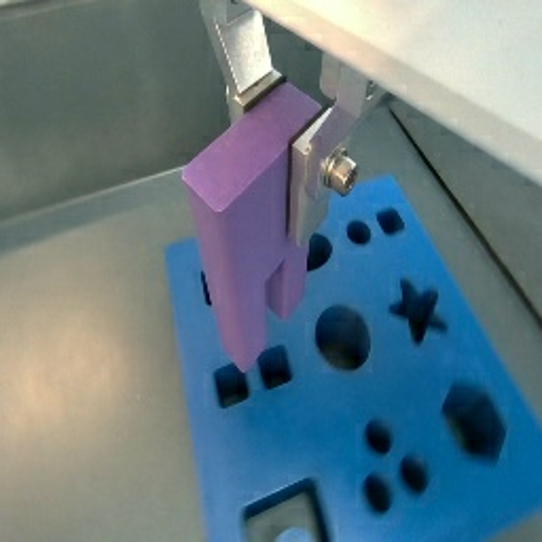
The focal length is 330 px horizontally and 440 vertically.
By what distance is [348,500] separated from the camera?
0.20 m

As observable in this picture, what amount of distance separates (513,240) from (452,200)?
0.241ft

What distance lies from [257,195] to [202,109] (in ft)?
0.98

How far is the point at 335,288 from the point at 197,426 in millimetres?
132

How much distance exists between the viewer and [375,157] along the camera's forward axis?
414 millimetres

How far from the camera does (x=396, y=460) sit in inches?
8.38

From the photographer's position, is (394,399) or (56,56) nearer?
(394,399)

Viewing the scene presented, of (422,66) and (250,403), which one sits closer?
(422,66)

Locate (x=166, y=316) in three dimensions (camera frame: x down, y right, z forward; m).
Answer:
(0.033, -0.094, 0.316)

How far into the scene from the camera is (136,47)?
0.33 meters

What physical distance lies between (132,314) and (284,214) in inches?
9.05

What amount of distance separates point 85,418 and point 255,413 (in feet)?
0.50

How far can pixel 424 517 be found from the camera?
19.8 cm

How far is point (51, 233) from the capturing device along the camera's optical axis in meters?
0.36

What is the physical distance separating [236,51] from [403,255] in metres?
0.22

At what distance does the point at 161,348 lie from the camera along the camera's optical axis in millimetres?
301

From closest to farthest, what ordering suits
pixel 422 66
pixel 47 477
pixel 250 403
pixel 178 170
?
1. pixel 422 66
2. pixel 250 403
3. pixel 47 477
4. pixel 178 170

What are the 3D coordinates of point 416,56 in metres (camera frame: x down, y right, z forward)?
(-0.032, 0.030, 0.065)

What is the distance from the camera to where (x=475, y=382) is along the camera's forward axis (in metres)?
0.23

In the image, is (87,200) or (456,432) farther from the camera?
(87,200)

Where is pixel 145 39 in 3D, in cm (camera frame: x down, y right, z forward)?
(-17.7, -12.2, 33.3)

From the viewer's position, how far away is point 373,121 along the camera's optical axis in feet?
1.46

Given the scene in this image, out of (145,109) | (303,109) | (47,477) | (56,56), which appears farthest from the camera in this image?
(145,109)
